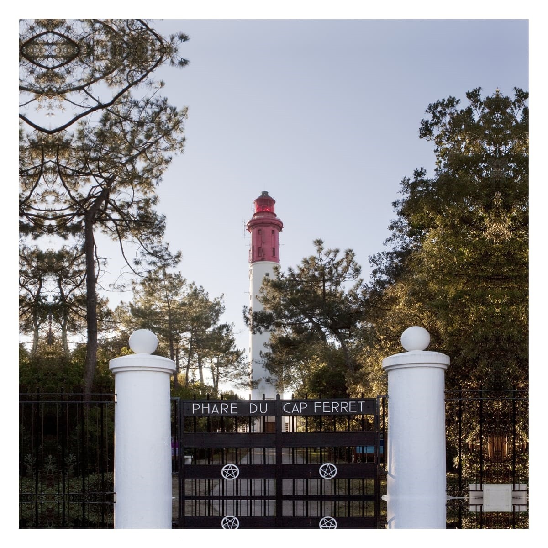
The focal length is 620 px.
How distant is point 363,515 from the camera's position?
287 inches

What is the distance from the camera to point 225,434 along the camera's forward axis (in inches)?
257

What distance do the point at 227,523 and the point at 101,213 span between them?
33.3 feet

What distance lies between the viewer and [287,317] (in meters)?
22.6

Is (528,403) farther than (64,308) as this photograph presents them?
No

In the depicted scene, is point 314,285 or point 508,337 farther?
point 314,285

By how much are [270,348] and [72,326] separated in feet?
37.2

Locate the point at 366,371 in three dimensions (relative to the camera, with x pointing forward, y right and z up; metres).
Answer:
(16.06, 2.38, -2.51)

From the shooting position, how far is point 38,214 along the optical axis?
14.1 m

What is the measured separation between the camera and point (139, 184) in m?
15.5

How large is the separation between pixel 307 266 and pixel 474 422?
45.1 ft

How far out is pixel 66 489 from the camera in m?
11.0

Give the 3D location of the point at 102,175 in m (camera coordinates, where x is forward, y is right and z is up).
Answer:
(14.86, -4.12, 2.36)

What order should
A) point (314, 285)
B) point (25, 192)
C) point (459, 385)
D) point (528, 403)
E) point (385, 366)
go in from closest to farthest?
point (385, 366), point (528, 403), point (459, 385), point (25, 192), point (314, 285)

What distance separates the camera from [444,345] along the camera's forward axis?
37.1ft

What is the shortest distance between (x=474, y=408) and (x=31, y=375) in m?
9.33

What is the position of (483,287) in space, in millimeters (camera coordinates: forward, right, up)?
(10148, 3428, -221)

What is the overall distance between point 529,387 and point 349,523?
303cm

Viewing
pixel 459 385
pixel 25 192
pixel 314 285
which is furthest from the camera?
pixel 314 285

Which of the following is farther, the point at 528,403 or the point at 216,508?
the point at 216,508

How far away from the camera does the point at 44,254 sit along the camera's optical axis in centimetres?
1434

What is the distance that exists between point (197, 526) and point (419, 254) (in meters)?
7.26

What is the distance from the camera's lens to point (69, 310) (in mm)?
14727
